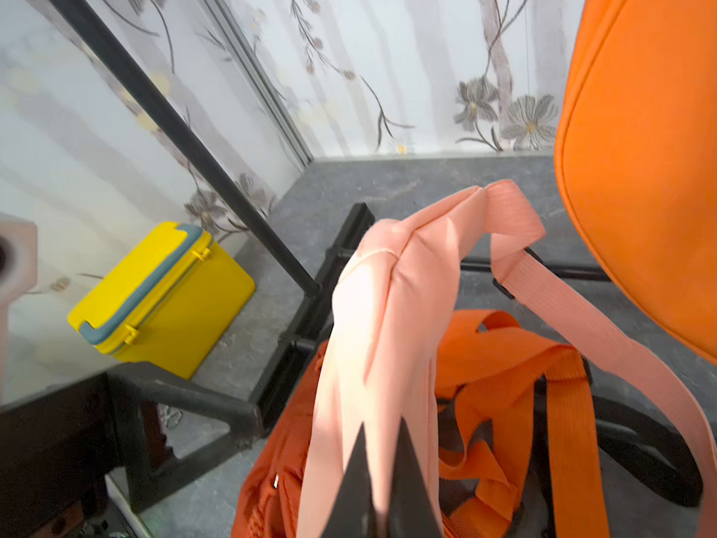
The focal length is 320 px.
In the gripper's forward direction, the gap from the tips to the orange strap located at (x=492, y=363) measures 15.5cm.
Ignoring sideways offset, the bag located at (x=694, y=161) is ahead of the fingertips along the gripper's pointing direction by 8.6cm.
The gripper's vertical error to the bag located at (x=694, y=161), expressed in its own frame, is 5.8cm up.
Relative to the gripper, the orange strap located at (x=492, y=363) is on the right.
